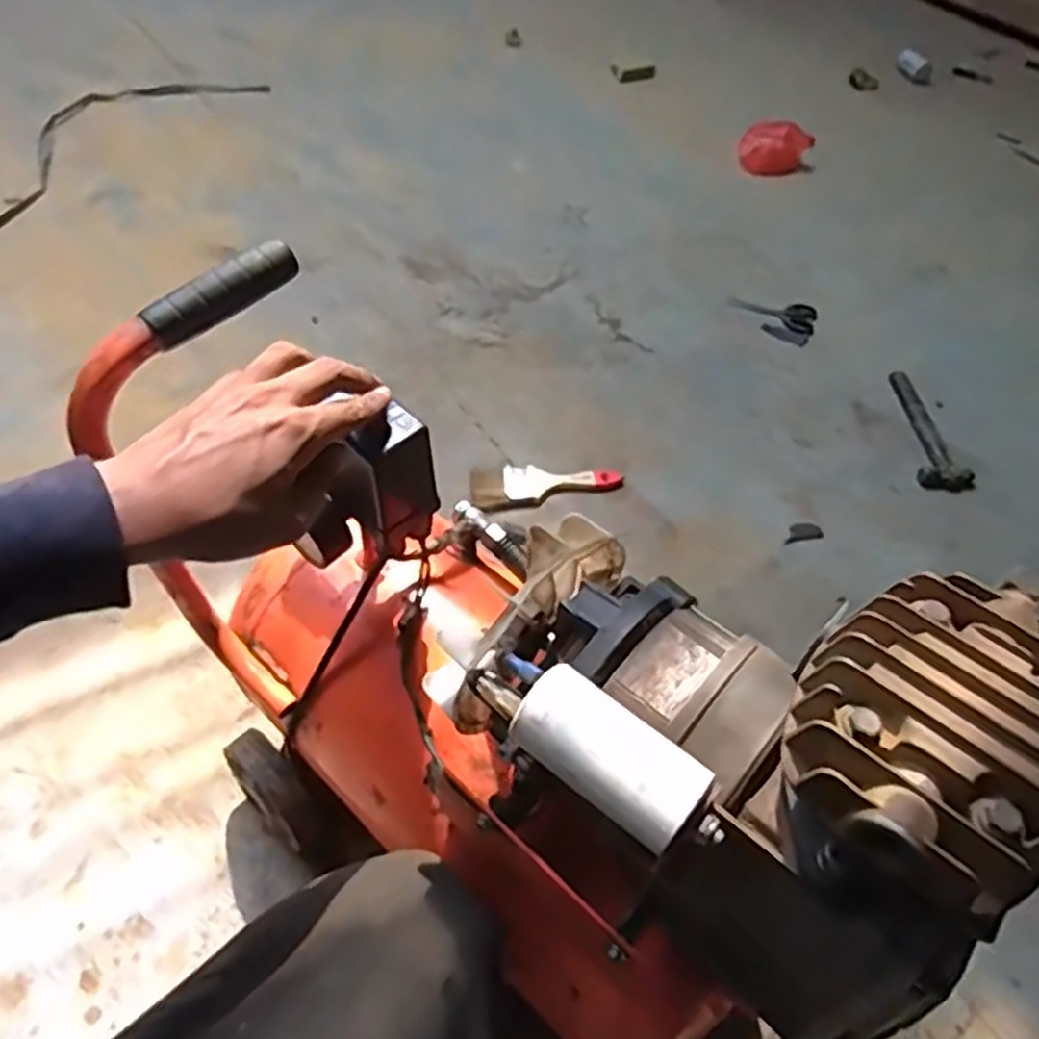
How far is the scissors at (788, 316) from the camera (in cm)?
135.1
